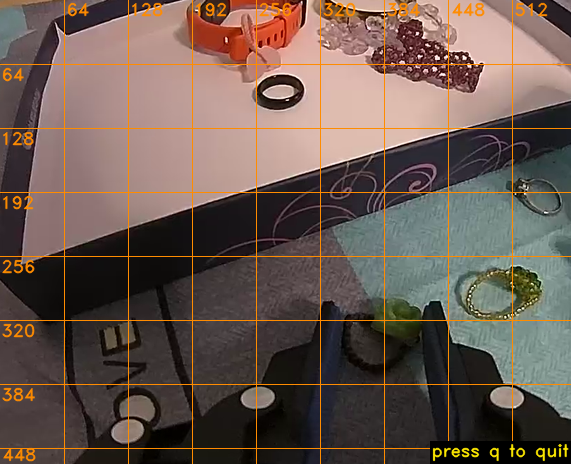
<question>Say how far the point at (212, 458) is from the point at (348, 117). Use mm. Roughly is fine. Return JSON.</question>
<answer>{"value_mm": 151}</answer>
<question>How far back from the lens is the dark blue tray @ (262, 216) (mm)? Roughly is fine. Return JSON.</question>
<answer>{"value_mm": 132}</answer>
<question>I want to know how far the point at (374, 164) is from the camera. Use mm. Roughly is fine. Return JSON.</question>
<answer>{"value_mm": 130}</answer>
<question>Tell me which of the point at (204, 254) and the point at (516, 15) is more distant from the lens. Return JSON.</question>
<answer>{"value": "point at (516, 15)"}</answer>
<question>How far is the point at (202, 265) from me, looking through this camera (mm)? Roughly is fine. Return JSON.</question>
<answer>{"value_mm": 142}</answer>
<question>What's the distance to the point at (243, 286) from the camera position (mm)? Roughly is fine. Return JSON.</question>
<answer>{"value_mm": 142}</answer>
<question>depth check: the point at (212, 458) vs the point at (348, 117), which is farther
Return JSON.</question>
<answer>{"value": "point at (348, 117)"}</answer>
